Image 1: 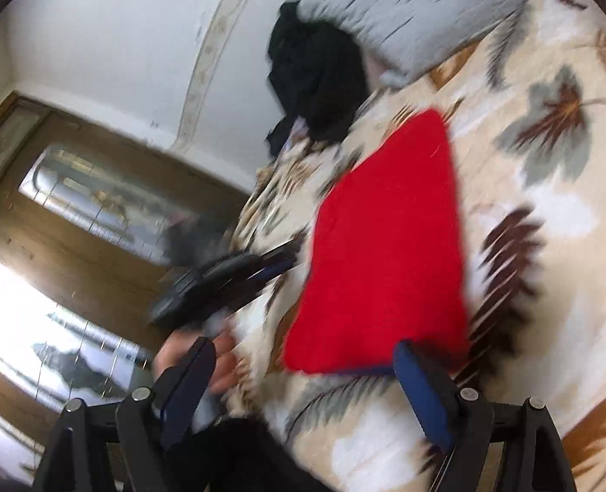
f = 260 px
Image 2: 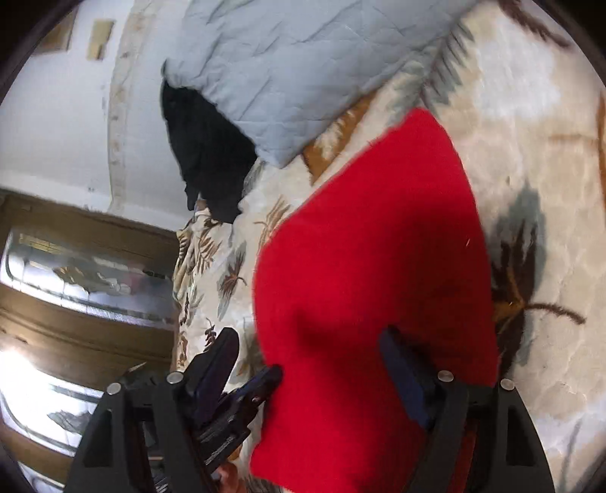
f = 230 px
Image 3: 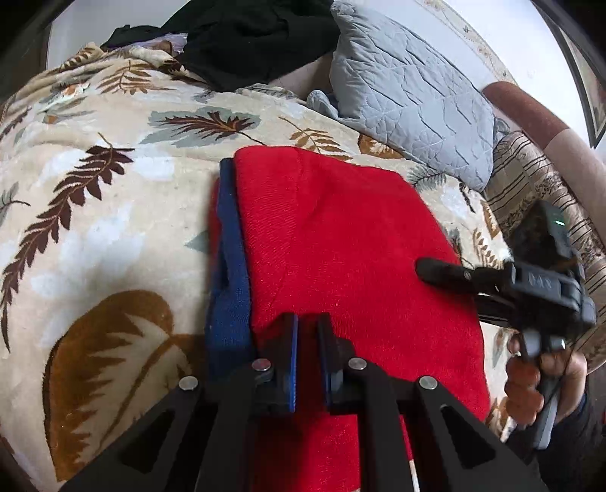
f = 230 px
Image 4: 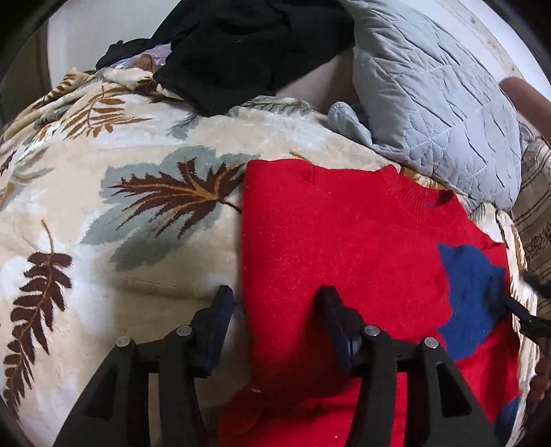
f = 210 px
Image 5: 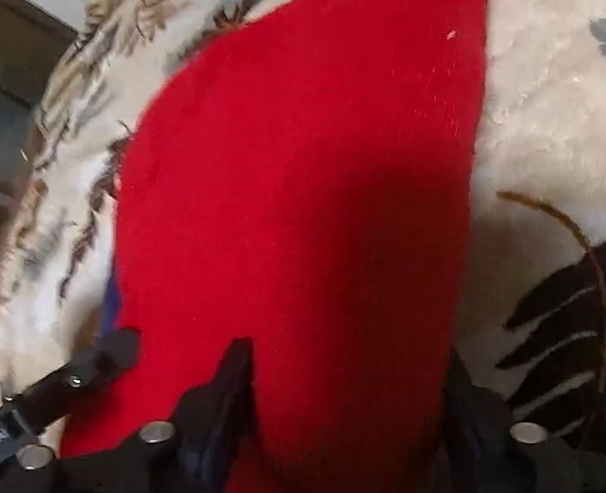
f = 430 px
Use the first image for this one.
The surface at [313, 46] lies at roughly 54.0 cm from the camera.
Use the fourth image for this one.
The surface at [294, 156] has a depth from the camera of 18.9 cm.
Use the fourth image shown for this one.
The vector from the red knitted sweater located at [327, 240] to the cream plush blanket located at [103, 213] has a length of 15.4 cm.
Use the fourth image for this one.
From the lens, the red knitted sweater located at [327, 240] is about 12.5 cm away.
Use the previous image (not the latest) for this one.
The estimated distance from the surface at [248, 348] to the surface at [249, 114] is 23.6 cm.
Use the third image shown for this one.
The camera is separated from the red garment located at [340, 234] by 15.1 cm.
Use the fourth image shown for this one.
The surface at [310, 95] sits 31.7 cm from the camera.
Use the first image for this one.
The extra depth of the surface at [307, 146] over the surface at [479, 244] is 49.8 cm.
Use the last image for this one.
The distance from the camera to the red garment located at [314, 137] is 13.8 cm.
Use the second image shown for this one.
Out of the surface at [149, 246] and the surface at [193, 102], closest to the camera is the surface at [193, 102].
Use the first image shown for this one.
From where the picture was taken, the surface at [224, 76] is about 92.4 cm away.
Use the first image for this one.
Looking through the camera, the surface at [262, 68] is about 87.5 cm away.
